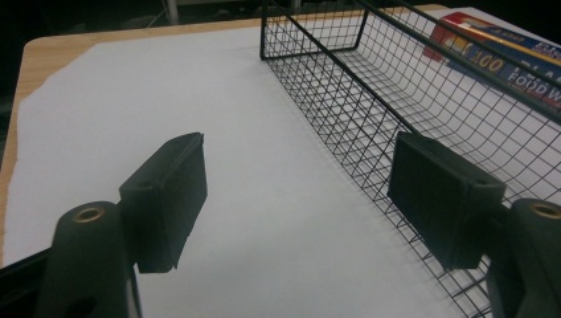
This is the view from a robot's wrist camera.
Q: what depth is point (303, 195) at
Reply in plain English.
A: The camera sees point (303, 195) at a depth of 221 mm.
Q: the box at (503, 56) vs point (278, 84), which is further away
Reply in plain English.
A: Of the box at (503, 56) and point (278, 84), the more distant from the viewpoint is point (278, 84).
Q: how far between point (349, 223) and the box at (503, 56)
Reply in plain English.
A: Point (349, 223) and the box at (503, 56) are 205 mm apart.
Q: Going by depth from the camera, is point (140, 175) the nearer one relative to point (344, 85)? (yes/no)
A: Yes
